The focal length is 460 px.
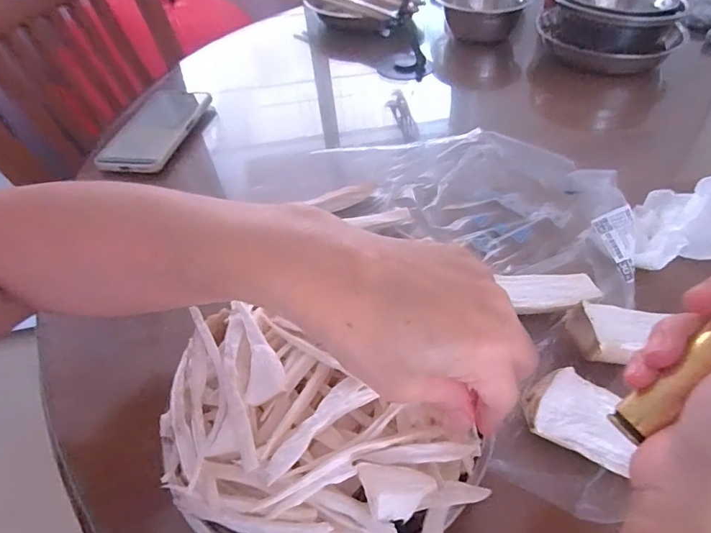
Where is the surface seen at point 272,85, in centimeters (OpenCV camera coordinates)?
(-14.4, -31.9, 86.5)

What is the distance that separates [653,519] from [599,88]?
0.666 metres

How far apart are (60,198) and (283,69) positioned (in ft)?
2.243

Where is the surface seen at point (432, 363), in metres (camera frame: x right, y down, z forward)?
(0.031, 0.039, 0.181)

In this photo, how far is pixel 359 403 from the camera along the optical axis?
25.4 cm

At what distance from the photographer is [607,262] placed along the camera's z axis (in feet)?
1.259

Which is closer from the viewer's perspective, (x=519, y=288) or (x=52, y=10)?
(x=519, y=288)

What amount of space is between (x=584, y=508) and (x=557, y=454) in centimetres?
3.4

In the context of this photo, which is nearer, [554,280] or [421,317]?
[421,317]

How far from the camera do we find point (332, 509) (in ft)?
0.765

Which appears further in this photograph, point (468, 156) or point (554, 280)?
point (468, 156)

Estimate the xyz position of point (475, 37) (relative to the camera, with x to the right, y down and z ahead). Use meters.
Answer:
(0.188, -0.350, 0.721)

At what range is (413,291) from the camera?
0.602ft

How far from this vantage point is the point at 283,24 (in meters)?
0.828

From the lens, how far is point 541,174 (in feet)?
1.471

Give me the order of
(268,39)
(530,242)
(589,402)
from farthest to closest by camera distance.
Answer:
(268,39)
(530,242)
(589,402)

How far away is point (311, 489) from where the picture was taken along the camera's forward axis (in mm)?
232

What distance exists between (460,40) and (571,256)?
0.489m

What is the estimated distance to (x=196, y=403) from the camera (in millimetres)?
275

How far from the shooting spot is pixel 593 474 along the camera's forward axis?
0.268 metres

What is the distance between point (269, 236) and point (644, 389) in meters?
0.180

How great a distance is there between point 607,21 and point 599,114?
124 mm

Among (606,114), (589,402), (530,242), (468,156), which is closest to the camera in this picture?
(589,402)
